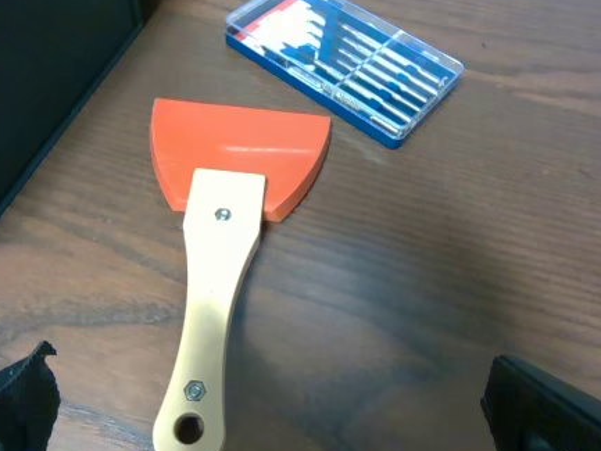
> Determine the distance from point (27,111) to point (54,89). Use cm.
2.4 centimeters or so.
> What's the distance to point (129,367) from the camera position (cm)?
It's roughly 17.7 centimeters from the lens.
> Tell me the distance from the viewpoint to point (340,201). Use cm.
About 22.9 centimeters.
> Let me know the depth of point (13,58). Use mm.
190 millimeters from the camera.
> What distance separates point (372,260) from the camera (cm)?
21.5 centimeters, roughly.
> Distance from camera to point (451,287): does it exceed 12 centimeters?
yes
